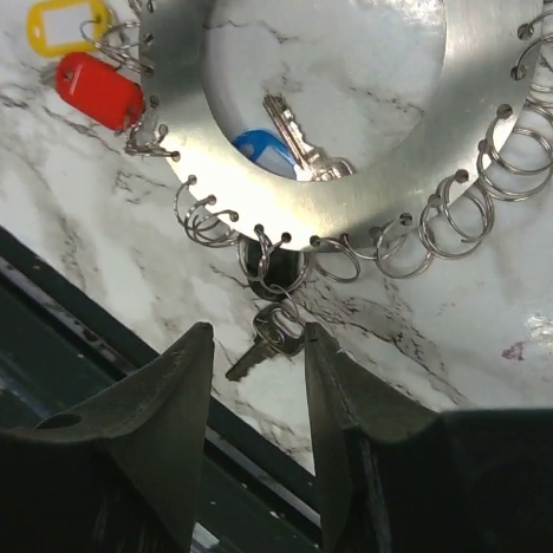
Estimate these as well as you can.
Q1. Between the claim that the red-headed key located at (88, 83) is further left than the silver key located at (316, 166) and the claim that the silver key located at (316, 166) is further left than the red-headed key located at (88, 83), which is mistaken, the first claim or the second claim?
A1. the second claim

Q2. Rotate this picture by 180°. Which side is the red-headed key located at (88, 83) on relative to the silver key located at (316, 166), right or left?
A2. right

